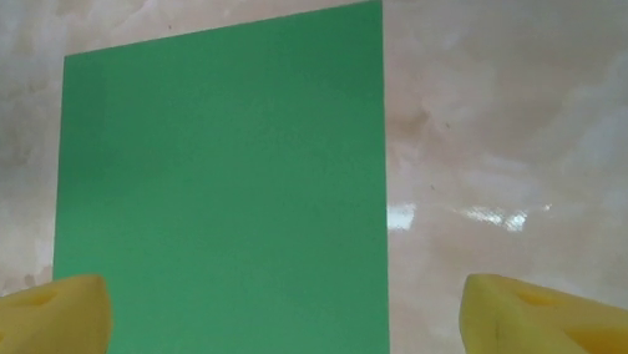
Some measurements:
Operator: Is the green paper at (223, 157) on the gripper's right or left side? Tell me briefly.
Robot: Left, I think.
Operator: Going 20cm along the direction the fingers point: short of the green paper at (223, 157) still? Write 1 for yes and 0 for no.
Robot: 0
